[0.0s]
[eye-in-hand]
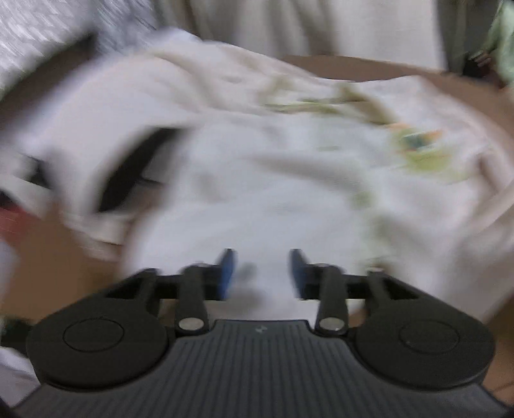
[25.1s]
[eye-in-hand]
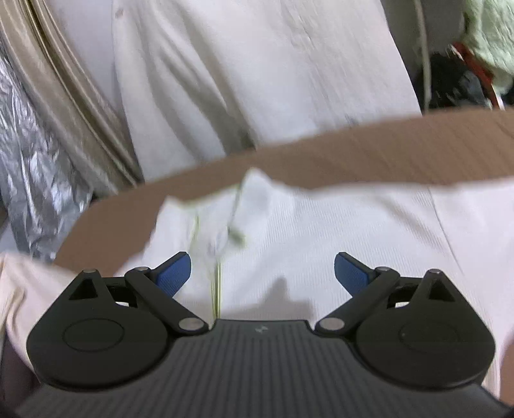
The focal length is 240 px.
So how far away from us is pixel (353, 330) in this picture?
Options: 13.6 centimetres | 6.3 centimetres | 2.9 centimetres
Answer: 6.3 centimetres
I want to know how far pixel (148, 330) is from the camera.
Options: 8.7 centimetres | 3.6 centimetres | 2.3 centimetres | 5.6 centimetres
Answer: 5.6 centimetres
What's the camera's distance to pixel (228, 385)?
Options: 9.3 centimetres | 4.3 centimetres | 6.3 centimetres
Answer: 4.3 centimetres
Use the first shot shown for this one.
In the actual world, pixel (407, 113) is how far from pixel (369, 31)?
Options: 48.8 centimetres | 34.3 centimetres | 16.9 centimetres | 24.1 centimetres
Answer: 48.8 centimetres
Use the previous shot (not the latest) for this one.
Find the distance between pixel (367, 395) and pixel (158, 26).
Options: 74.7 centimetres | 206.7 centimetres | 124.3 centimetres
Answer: 124.3 centimetres
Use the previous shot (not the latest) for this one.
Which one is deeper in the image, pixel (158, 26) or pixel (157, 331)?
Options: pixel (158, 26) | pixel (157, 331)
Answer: pixel (158, 26)
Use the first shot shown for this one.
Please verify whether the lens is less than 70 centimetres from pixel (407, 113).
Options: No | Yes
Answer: Yes
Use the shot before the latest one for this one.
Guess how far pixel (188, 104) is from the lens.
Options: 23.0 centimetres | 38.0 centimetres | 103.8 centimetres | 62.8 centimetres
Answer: 38.0 centimetres
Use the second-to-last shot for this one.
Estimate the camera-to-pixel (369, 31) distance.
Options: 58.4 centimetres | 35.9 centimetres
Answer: 58.4 centimetres
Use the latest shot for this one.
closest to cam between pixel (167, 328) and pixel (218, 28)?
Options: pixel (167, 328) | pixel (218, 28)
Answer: pixel (167, 328)
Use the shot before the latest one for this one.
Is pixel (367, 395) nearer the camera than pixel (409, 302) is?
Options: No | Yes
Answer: Yes
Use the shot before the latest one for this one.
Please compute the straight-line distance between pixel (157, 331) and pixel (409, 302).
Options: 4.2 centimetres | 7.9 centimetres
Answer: 7.9 centimetres
